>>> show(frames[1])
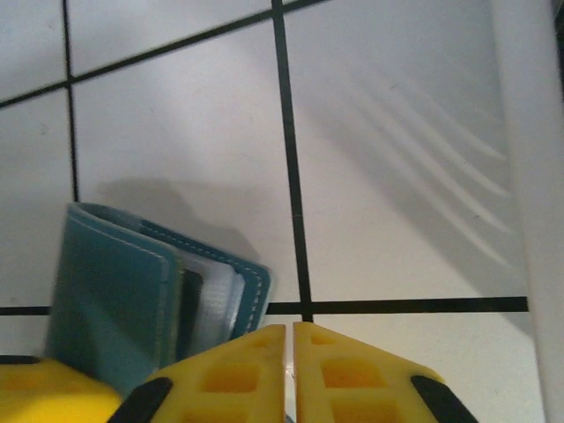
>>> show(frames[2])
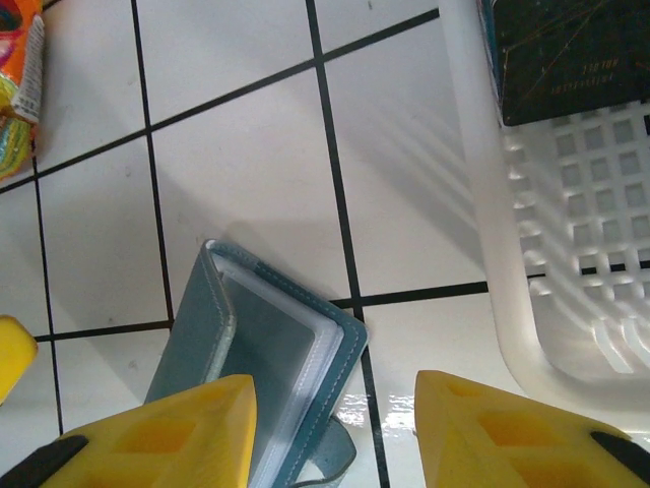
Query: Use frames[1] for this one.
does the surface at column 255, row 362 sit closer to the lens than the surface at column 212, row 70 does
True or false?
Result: True.
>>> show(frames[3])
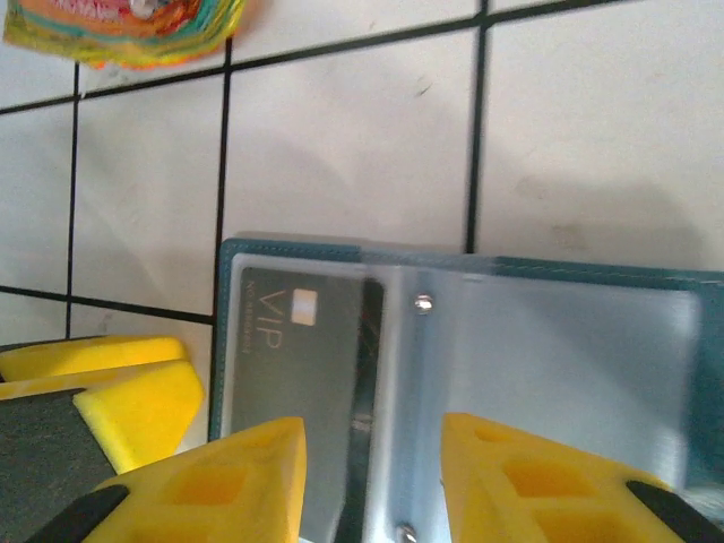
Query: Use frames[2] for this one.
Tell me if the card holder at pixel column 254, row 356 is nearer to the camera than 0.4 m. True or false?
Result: True.
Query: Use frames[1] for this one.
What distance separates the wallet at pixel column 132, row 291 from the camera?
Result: Roughly 0.108 m.
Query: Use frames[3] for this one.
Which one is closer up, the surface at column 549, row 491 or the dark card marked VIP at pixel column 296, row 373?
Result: The surface at column 549, row 491.
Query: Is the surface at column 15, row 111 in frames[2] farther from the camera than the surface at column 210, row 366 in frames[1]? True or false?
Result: True.
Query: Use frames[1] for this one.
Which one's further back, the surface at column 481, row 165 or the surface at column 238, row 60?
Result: The surface at column 238, row 60.
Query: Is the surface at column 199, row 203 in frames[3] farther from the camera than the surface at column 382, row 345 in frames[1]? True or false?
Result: True.
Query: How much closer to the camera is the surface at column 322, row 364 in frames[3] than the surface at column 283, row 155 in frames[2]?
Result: 0.028 m.
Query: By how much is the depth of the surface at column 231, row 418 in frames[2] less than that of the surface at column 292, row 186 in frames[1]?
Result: 0.039 m.
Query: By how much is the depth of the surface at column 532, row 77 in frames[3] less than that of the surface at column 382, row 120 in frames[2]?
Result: 0.028 m.
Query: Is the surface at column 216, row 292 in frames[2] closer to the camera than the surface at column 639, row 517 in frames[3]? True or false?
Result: False.
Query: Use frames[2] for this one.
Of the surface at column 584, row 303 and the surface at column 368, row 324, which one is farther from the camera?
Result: The surface at column 368, row 324.
